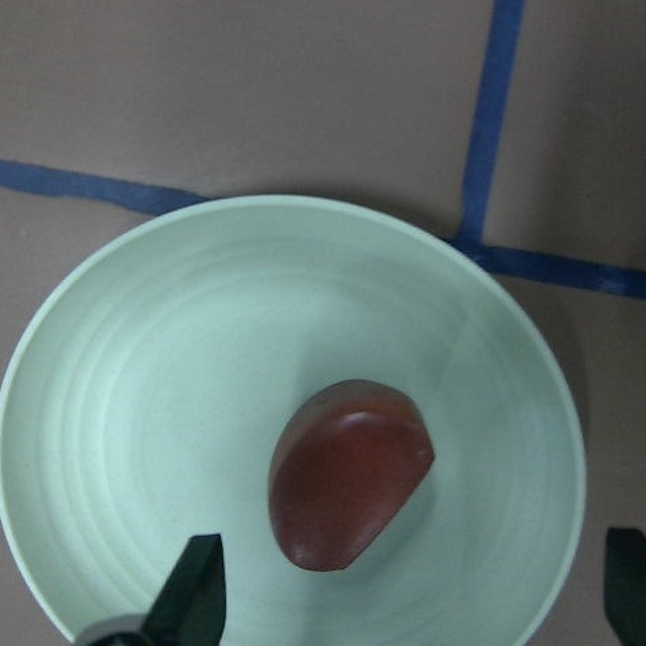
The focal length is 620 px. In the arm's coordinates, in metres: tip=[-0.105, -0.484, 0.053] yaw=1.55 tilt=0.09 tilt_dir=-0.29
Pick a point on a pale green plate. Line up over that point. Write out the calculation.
Pale green plate: at (159, 376)
Spot straight below the gripper: (405, 499)
Offset right in the picture ≈ -0.084 m
Offset up in the picture ≈ 0.030 m
Picture right, in the arm's axes = (cos(yaw), sin(yaw)) = (cos(1.55), sin(1.55)) = (0.021, 1.000)
Picture up, in the arm's axes = (-sin(yaw), cos(yaw)) = (-1.000, 0.021)
Move = offset right × picture right + offset up × picture up = -0.084 × (0.021, 1.000) + 0.030 × (-1.000, 0.021) = (-0.032, -0.083) m
Goal = tip + move = (-0.105, -0.484) + (-0.032, -0.083) = (-0.137, -0.567) m
Length of the move = √((-0.032)² + (-0.083)²) = 0.089 m
Lined up already (within 0.02 m)? 0.089 ≥ 0.02, so no
